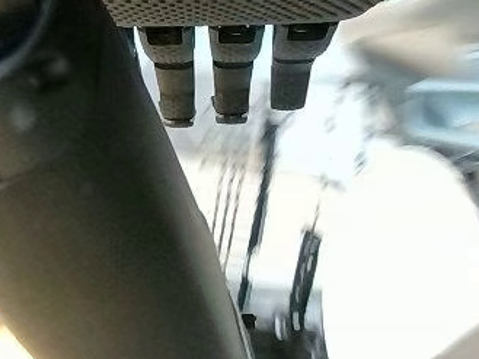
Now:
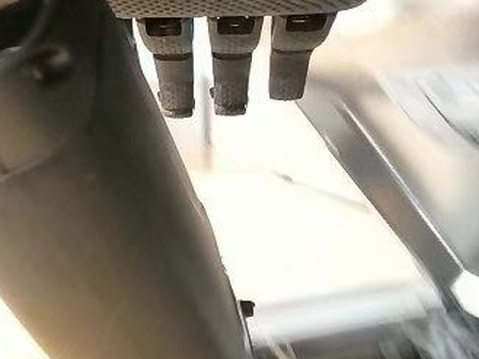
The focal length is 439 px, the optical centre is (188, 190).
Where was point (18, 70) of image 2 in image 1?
on the gripper
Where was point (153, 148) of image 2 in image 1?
on the gripper
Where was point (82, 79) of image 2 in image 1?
on the gripper
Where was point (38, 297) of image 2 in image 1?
on the gripper
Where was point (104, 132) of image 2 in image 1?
on the gripper
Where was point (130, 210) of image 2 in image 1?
on the gripper
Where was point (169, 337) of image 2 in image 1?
on the gripper
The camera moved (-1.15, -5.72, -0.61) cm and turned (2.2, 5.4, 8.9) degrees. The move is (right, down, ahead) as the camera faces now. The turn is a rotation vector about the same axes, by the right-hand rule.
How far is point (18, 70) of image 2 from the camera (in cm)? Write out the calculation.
In image 1: it moves with the camera, so can't triangulate
Estimated depth ≈ 5.1 cm
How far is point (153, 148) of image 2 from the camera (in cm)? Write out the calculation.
In image 1: it moves with the camera, so can't triangulate
Estimated depth ≈ 6.9 cm
